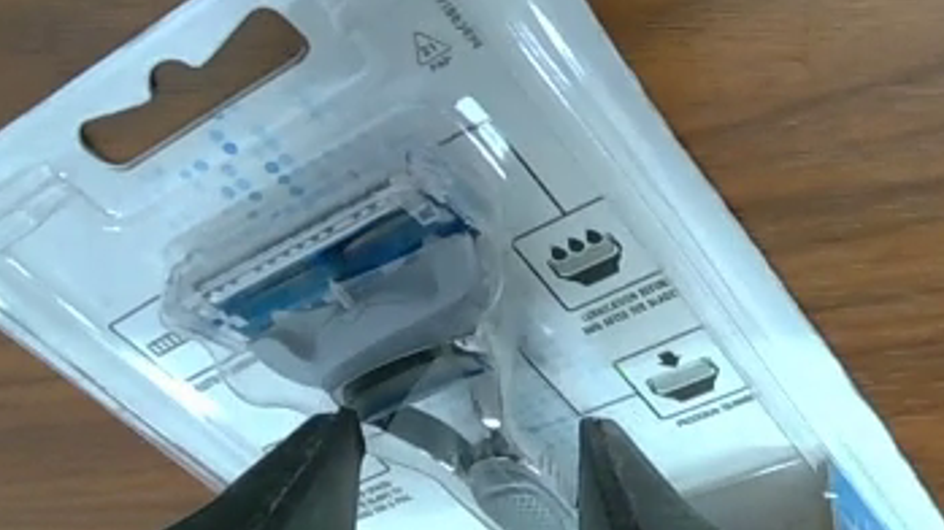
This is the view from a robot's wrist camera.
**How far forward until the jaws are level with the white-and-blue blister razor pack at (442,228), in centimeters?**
About 1.4cm

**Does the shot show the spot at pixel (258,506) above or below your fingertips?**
Below

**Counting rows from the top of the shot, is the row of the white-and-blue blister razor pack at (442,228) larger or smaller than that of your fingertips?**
Smaller

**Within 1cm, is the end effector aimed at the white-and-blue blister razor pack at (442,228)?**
No

